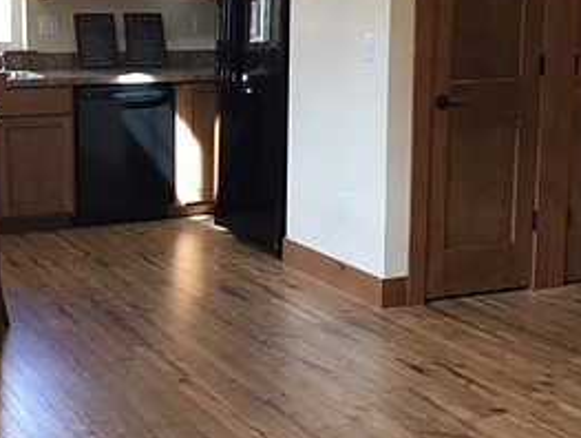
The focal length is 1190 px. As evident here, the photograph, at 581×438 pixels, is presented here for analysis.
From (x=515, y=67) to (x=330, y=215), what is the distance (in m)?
1.06

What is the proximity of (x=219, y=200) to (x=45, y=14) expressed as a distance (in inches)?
63.2

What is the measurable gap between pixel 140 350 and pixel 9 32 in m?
3.16

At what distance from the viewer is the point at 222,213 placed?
6.54 m

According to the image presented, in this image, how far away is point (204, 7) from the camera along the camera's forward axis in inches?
294

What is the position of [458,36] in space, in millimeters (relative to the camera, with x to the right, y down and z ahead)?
(714, -777, 5064)

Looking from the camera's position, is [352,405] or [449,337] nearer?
[352,405]

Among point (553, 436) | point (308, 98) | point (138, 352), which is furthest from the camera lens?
point (308, 98)

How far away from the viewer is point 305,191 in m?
5.66

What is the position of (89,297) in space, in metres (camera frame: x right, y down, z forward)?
(-0.89, 0.35, 5.25)

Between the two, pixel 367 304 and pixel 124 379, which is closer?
pixel 124 379

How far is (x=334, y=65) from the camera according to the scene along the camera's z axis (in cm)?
532

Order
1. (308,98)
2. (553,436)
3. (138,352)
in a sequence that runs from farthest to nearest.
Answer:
(308,98)
(138,352)
(553,436)

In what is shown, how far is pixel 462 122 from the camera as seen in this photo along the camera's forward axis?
5.15 metres

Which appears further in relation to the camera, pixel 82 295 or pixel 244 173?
pixel 244 173

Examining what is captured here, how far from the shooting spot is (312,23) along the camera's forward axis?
17.9 ft

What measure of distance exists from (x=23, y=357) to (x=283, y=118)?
1.99m

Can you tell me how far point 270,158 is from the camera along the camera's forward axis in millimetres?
5943

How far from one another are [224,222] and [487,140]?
1814 mm

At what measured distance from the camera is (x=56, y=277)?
18.3 feet

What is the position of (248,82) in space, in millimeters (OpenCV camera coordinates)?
(-217, -702, 6110)

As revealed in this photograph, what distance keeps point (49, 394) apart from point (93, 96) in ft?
9.04

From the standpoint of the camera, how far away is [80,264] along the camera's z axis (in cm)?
584
